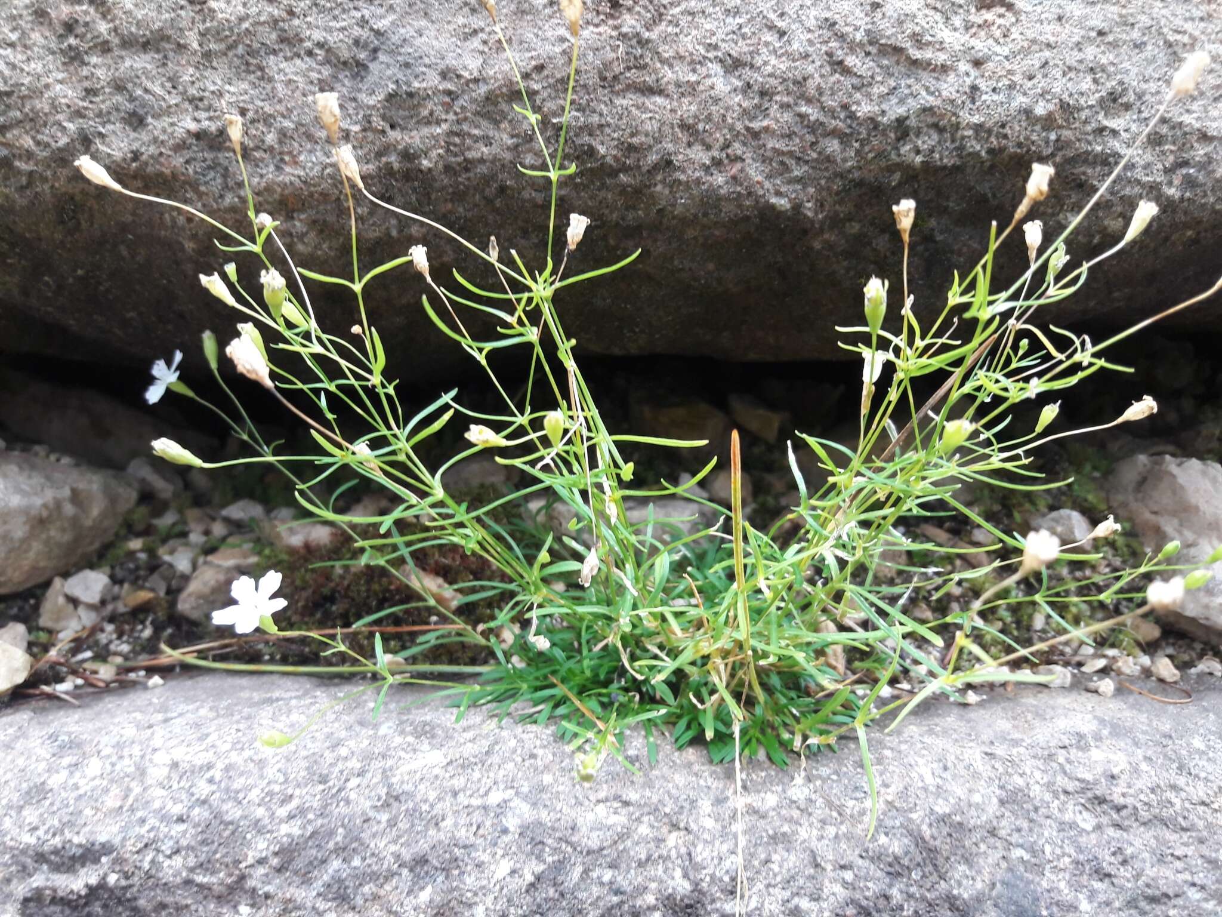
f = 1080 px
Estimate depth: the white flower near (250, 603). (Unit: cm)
17.2
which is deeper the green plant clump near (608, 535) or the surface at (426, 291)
surface at (426, 291)
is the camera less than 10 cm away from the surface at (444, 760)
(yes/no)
No
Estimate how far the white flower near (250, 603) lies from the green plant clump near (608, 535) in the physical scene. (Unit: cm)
6.0
